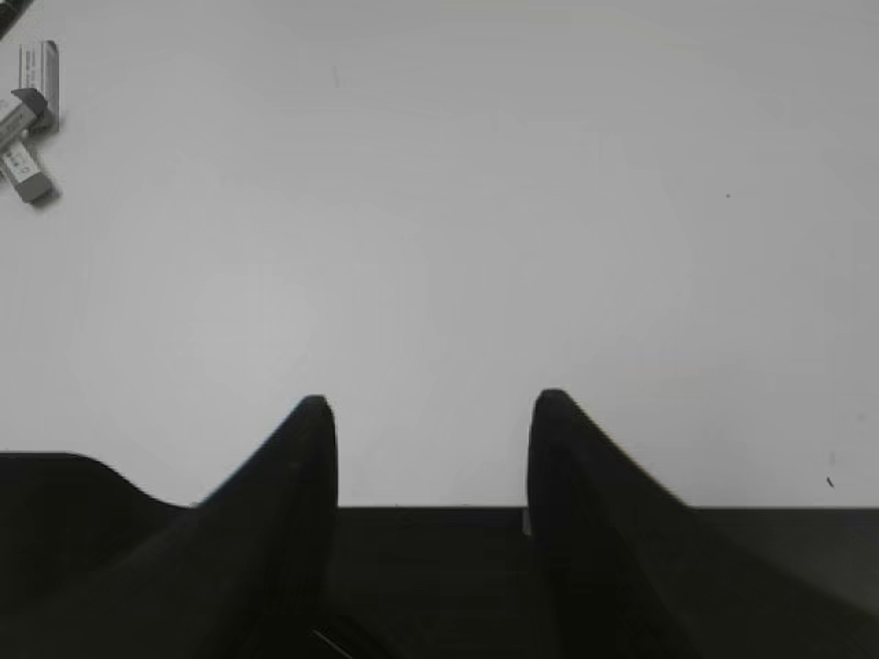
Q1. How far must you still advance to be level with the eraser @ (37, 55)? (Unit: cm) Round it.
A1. 31 cm along the approach axis.

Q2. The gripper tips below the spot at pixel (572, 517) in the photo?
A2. No.

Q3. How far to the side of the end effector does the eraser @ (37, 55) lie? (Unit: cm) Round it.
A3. From here, 22 cm to the left.

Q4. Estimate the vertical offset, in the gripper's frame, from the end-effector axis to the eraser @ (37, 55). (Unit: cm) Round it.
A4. Nudge it 4 cm up.

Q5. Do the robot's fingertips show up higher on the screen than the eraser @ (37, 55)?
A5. No.

